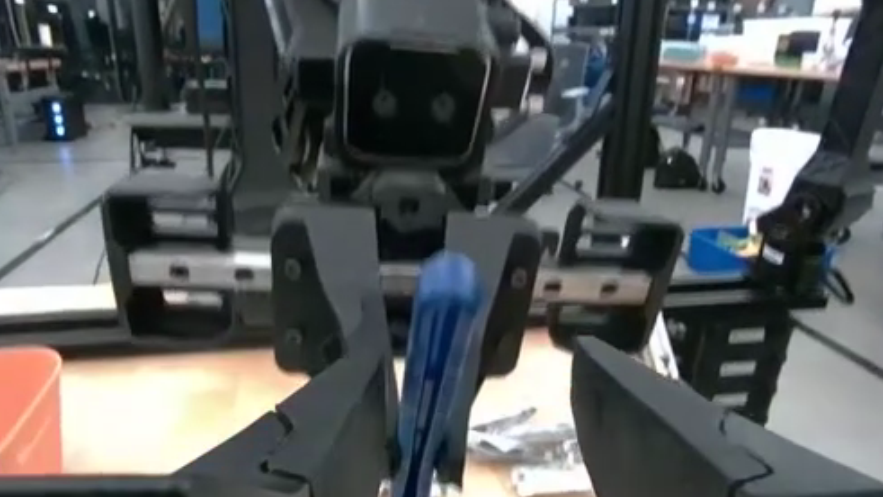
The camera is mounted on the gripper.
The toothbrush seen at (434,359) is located 1.3 cm from the end effector's fingertips.
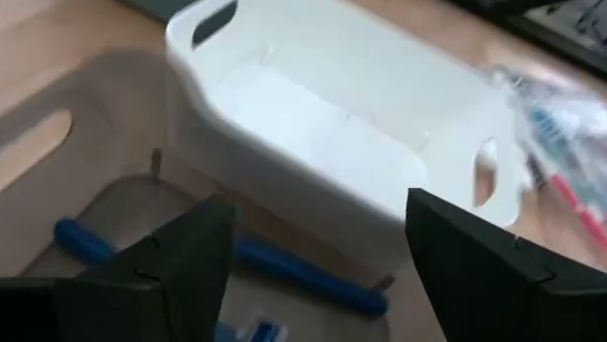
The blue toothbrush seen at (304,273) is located 10.6 cm from the end effector's fingertips.
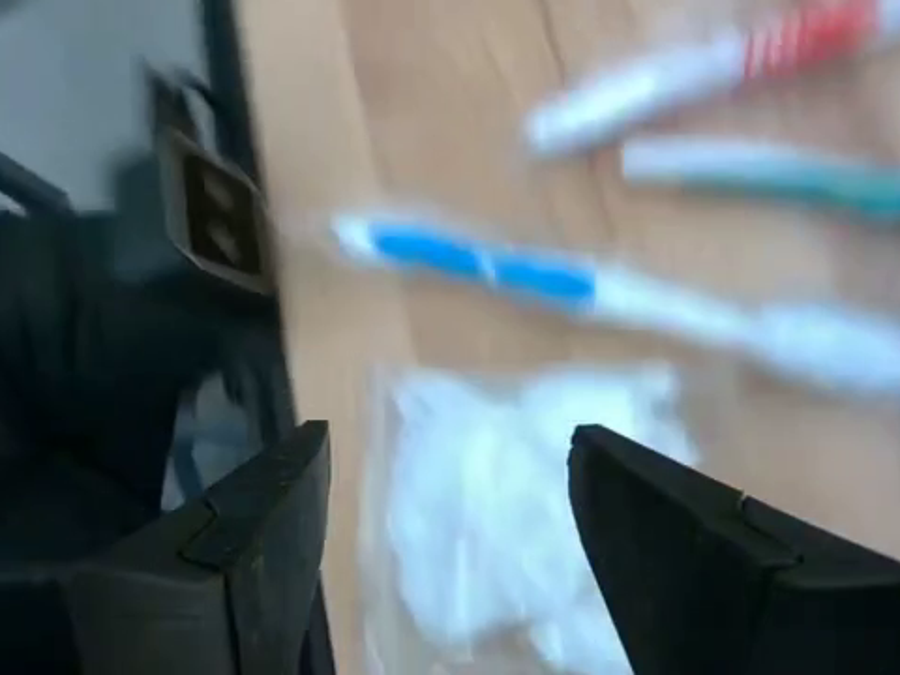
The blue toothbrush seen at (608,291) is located 7.9 cm from the end effector's fingertips.
